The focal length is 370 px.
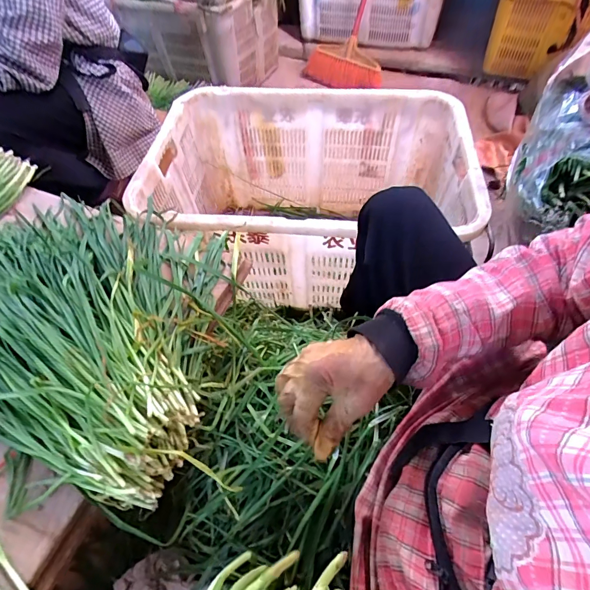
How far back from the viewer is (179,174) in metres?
0.880

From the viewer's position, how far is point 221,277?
0.525 m

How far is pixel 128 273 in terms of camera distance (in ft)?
1.646

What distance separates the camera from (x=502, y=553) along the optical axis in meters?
0.223

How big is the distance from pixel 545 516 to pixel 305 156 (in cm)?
95.5

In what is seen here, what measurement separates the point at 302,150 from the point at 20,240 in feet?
2.264

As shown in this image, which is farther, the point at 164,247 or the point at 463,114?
the point at 463,114

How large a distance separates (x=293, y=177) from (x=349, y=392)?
866mm

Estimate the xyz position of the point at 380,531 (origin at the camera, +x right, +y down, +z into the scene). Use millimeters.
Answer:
(82, 226, 352)

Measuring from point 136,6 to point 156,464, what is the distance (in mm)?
1559

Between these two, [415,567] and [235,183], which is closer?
[415,567]

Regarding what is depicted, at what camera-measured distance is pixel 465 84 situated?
1.686 m

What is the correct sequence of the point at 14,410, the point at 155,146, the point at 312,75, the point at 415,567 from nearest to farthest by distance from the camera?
the point at 415,567 → the point at 14,410 → the point at 155,146 → the point at 312,75

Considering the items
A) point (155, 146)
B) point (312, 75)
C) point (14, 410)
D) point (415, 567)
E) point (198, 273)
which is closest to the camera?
point (415, 567)

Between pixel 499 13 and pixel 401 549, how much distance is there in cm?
168.4

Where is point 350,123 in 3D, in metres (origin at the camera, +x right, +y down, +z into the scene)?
(0.139, -0.429, 0.921)

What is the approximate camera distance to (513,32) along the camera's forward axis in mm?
1298

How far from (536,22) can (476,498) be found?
1597 millimetres

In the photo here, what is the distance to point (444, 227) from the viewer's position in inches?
20.54

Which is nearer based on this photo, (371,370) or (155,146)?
(371,370)

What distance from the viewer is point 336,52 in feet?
4.970

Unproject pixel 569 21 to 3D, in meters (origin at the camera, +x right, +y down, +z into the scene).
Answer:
(0.914, -0.912, 1.228)

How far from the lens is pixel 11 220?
2.005ft
